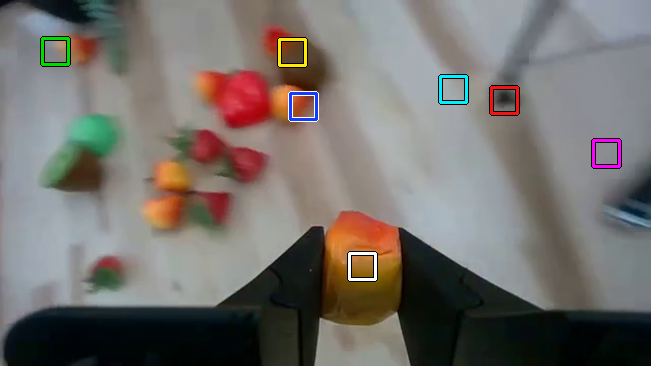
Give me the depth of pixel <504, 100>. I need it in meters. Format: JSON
{"result_m": 0.288}
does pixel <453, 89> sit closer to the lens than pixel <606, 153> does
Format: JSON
{"result": false}
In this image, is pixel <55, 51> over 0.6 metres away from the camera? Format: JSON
{"result": false}
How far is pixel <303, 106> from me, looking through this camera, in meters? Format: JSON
{"result_m": 0.308}
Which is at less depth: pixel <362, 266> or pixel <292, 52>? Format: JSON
{"result": "pixel <362, 266>"}
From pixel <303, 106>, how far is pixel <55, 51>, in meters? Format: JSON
{"result_m": 0.341}
